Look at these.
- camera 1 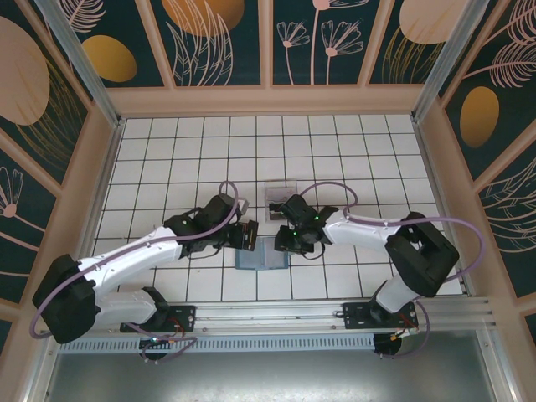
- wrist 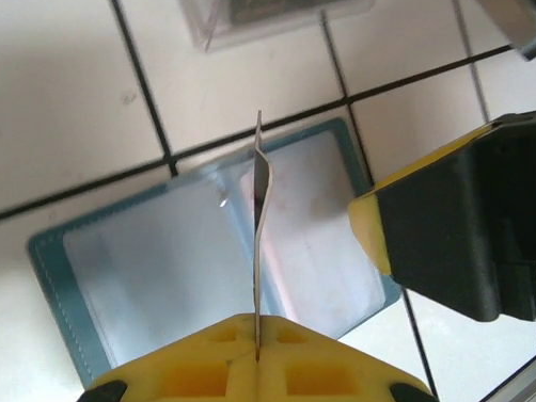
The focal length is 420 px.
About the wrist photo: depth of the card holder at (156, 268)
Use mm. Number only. 178
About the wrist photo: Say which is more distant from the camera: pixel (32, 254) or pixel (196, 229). pixel (196, 229)
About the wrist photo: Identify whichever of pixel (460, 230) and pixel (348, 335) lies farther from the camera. pixel (348, 335)
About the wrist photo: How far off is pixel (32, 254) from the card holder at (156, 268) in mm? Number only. 48
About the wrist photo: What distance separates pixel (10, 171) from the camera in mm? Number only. 155
